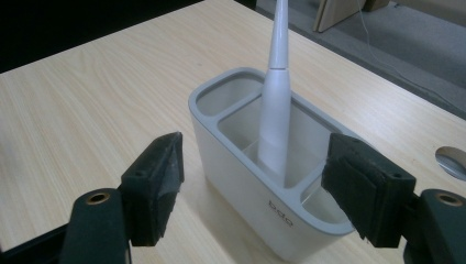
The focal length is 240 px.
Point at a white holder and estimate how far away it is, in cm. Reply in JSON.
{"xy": [236, 183], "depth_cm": 19.0}
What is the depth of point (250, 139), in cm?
22.5
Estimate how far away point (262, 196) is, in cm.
16.2
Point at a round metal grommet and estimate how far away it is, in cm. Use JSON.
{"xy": [453, 162], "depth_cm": 30.2}
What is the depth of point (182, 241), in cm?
23.2
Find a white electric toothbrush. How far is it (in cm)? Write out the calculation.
Pixel: (275, 105)
Edge pixels: (263, 91), (290, 93)
Apparent size = sqrt((290 - 263)^2 + (93 - 91)^2) = 27 px
Real size ≈ 2.1 cm
Distance from the camera = focal length * real size / apparent size = 240 * 2.1 / 27 = 18.7 cm
